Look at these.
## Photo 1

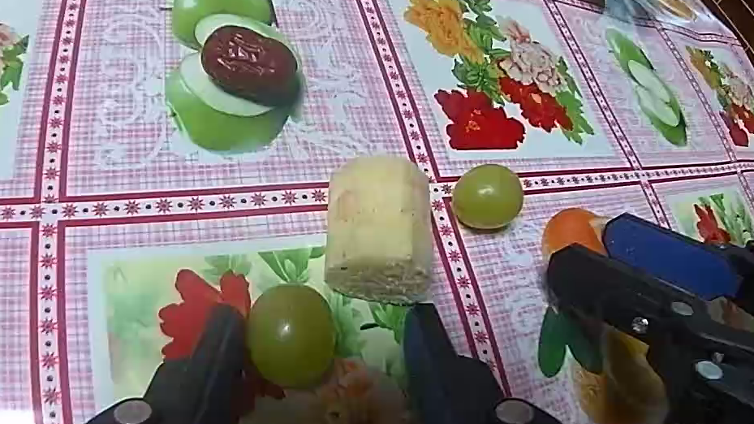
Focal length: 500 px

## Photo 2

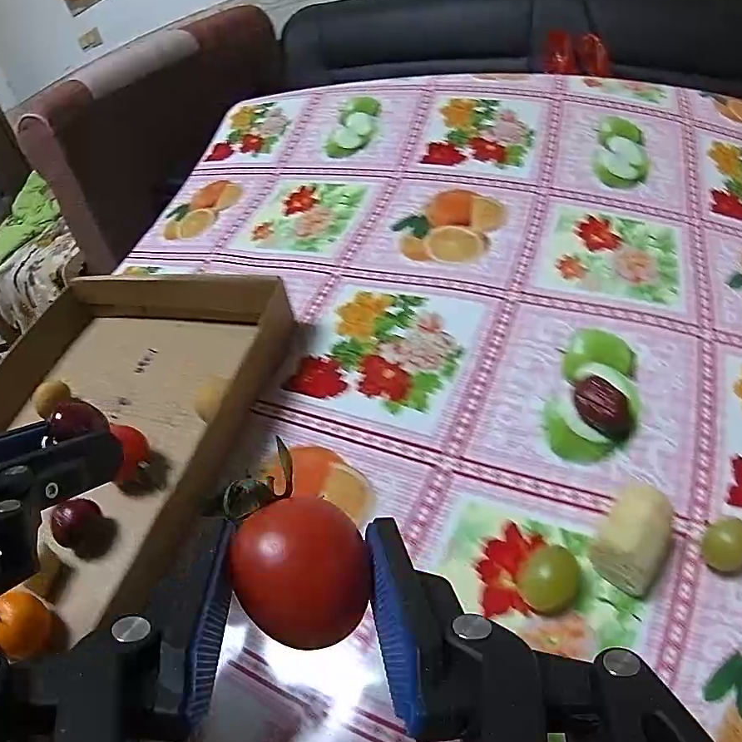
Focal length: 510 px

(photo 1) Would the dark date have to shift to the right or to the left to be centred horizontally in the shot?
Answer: right
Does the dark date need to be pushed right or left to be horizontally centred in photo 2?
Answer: left
